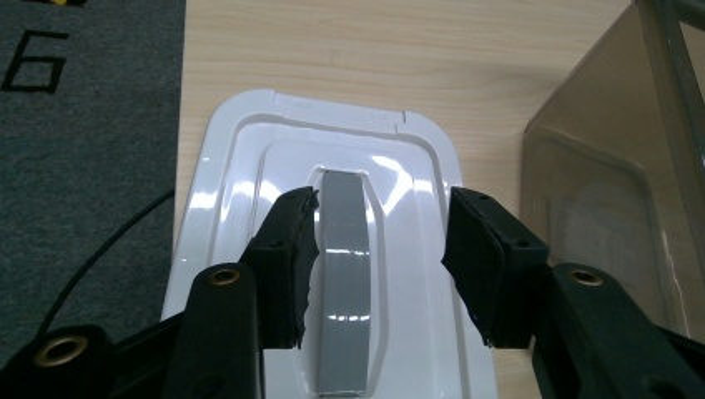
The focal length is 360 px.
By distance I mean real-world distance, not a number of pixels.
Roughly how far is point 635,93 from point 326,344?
200mm

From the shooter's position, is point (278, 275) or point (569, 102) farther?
point (569, 102)

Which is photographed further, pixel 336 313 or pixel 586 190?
pixel 586 190

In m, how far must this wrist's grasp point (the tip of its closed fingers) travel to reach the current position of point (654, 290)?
0.118

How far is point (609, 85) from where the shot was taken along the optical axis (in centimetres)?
20.5

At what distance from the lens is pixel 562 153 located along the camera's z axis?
0.233 meters

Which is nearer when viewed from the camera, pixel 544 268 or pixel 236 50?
pixel 544 268

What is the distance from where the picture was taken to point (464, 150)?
0.275 metres

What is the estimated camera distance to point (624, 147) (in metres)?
0.180

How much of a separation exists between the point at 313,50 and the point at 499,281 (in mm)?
257

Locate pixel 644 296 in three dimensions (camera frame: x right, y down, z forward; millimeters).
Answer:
(120, 40, 147)

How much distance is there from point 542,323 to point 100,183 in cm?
92.6

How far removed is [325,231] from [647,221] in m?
0.149

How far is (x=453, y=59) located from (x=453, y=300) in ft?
0.706

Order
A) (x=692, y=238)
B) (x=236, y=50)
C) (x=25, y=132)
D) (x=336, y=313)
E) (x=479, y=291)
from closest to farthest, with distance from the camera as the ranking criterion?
1. (x=479, y=291)
2. (x=692, y=238)
3. (x=336, y=313)
4. (x=236, y=50)
5. (x=25, y=132)

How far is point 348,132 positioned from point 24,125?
92.2cm

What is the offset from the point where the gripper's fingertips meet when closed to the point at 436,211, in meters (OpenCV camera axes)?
(0.046, 0.001, 0.128)

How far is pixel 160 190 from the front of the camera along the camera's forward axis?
811 mm

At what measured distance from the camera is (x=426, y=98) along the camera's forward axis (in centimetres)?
29.0

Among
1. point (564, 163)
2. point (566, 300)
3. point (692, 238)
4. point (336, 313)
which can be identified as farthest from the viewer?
point (564, 163)

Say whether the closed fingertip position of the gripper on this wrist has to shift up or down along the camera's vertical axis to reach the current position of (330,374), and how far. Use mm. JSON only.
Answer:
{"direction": "down", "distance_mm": 78}

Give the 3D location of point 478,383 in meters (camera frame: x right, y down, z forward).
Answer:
(0.067, 0.099, 0.193)

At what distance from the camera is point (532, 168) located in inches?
10.42

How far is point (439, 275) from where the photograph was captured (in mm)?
222

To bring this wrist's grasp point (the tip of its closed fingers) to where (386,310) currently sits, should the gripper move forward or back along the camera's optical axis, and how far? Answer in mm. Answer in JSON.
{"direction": "forward", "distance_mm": 90}

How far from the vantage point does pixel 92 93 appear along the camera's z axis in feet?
2.862

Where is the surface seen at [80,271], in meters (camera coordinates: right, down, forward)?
(-0.535, 0.142, 0.703)
